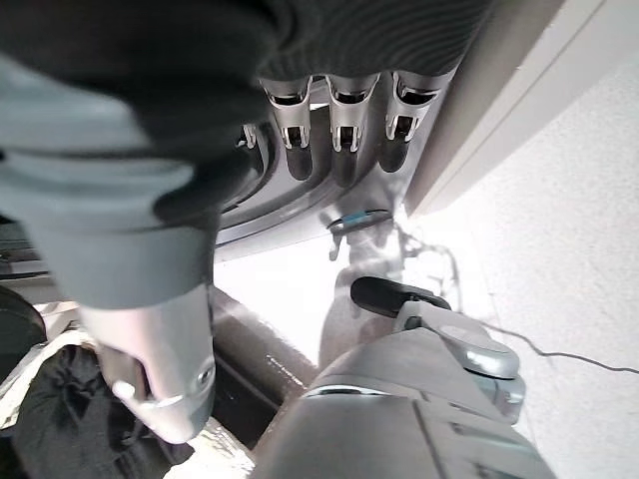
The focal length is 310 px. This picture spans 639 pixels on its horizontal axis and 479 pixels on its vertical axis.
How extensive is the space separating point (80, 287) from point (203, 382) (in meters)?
0.04

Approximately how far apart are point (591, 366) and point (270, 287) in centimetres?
60.5

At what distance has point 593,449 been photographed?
1.808 feet

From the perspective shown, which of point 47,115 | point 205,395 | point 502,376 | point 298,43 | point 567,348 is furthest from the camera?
point 567,348

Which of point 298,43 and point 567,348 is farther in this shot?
point 567,348

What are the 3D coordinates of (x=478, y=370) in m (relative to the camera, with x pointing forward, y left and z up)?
(0.254, -0.140, -0.093)

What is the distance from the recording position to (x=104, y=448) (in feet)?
0.93

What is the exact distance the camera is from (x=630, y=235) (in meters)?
0.55

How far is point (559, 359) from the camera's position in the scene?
567 mm

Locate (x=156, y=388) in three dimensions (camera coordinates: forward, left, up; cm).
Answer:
(7.6, 3.6, -3.2)

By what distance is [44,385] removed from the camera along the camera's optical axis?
0.882ft

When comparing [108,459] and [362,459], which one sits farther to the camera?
[108,459]

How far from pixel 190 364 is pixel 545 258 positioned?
2.205 feet

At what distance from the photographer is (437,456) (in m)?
0.07

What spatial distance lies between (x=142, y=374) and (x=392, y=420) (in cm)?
6.5

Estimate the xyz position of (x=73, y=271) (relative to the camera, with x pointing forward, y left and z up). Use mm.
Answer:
(59, 43, -3)

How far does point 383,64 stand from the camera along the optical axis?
0.250 ft

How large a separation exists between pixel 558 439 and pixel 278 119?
2.434 feet

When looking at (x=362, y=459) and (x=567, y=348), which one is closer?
(x=362, y=459)

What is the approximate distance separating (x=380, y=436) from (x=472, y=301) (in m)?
0.59

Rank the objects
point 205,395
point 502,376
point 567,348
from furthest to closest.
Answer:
point 567,348 > point 502,376 > point 205,395

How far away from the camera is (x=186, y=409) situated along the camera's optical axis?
84 mm

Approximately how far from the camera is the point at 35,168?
48mm
